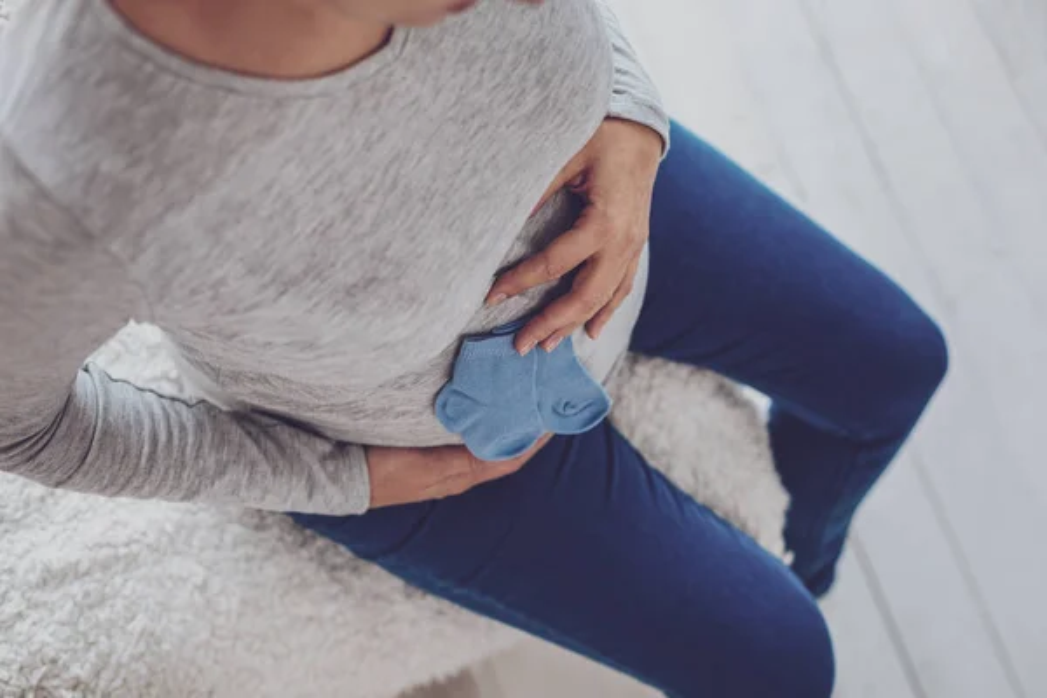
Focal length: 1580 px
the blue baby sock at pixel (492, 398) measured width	6.8 cm
